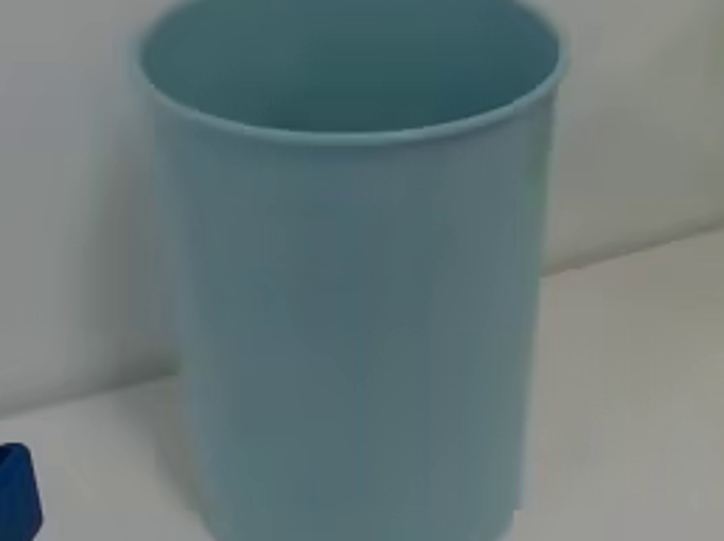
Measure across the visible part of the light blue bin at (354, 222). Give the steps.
Actual span ≈ 13.7 cm
Opposite edges: (176, 296), (537, 272)
Apparent span = √((537 - 176)² + (296 - 272)²) = 362 px
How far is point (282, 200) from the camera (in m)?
0.358
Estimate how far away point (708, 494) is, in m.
0.510
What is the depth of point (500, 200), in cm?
38.6
